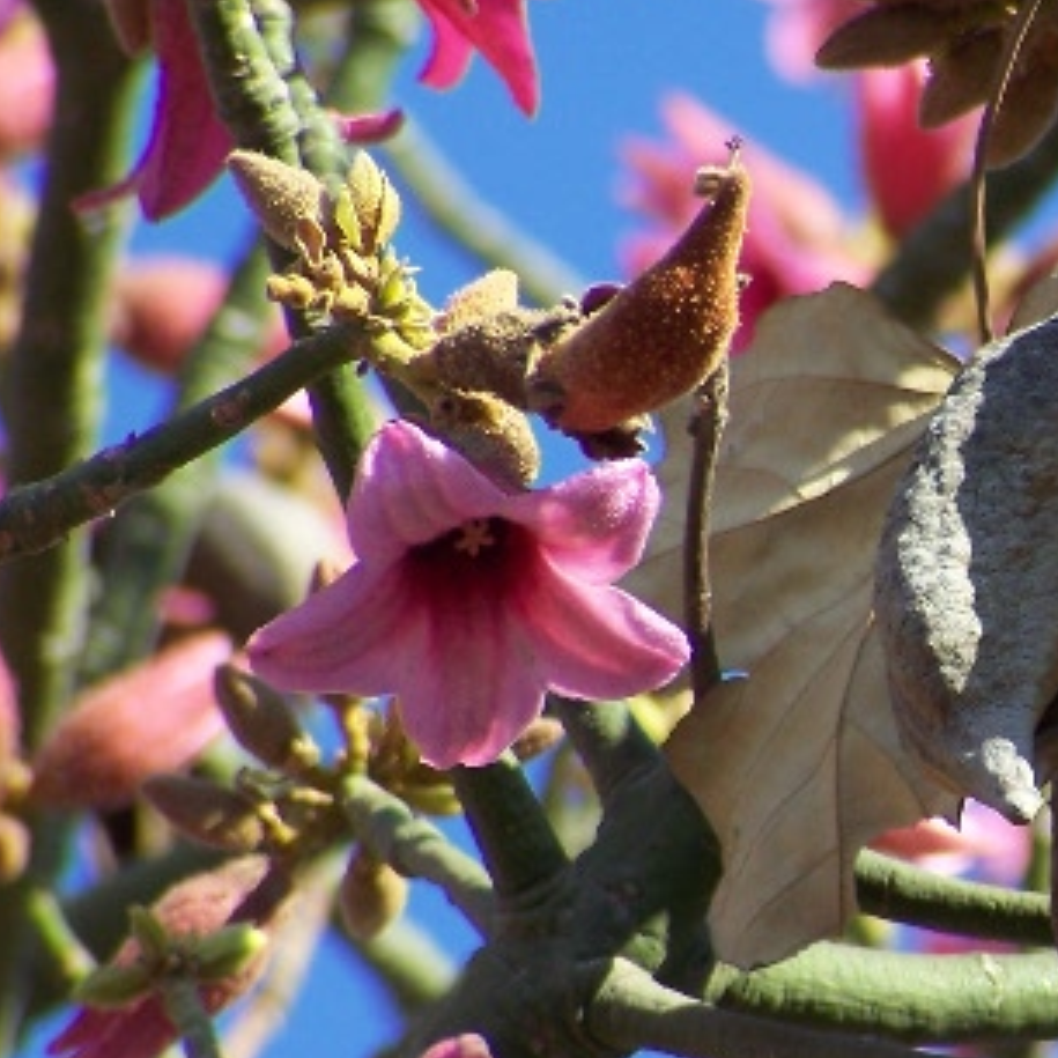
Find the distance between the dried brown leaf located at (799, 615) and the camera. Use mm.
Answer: Approx. 653 millimetres.
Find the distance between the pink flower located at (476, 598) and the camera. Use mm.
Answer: Approx. 618 millimetres.
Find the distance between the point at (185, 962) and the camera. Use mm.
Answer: Approx. 694 millimetres.
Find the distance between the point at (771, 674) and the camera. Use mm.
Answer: Approx. 648 millimetres.
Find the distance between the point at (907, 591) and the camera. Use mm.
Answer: Approx. 553 millimetres.
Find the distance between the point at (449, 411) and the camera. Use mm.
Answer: Approx. 593 millimetres.
